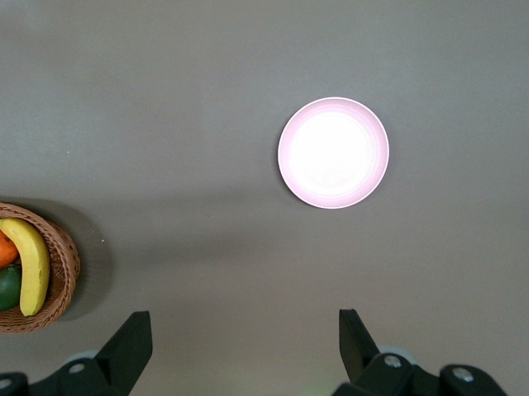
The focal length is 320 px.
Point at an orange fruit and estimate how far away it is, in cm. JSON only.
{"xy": [8, 249], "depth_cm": 56.9}
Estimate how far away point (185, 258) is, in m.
0.625
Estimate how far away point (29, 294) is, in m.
0.577
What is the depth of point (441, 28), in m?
0.549
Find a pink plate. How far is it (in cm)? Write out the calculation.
Pixel: (333, 156)
Edge pixels: (333, 97), (333, 208)
Span in pixels = 208 - 97 = 111 px
Actual span ≈ 19.7 cm
Distance = focal length × actual span / span in pixels = 320 × 19.7 / 111 = 56.8 cm
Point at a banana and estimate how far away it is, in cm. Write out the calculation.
Pixel: (30, 243)
Edge pixels: (18, 218), (41, 307)
Span in pixels = √((41 - 18)² + (307 - 218)²) = 92 px
Actual span ≈ 17.0 cm
Distance = focal length × actual span / span in pixels = 320 × 17.0 / 92 = 59.1 cm
